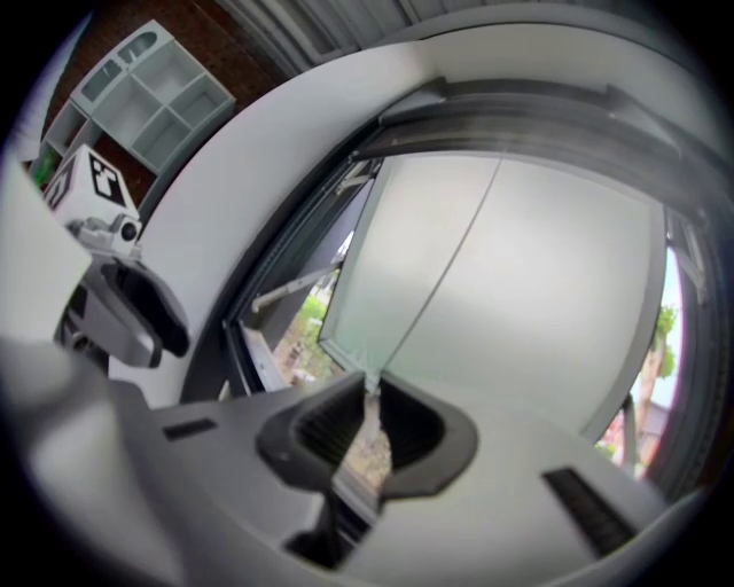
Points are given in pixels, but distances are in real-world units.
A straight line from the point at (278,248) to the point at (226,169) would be 9.3 inches long.
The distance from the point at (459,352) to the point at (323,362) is 72.3 inches.
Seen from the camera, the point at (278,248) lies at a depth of 15.3 inches.
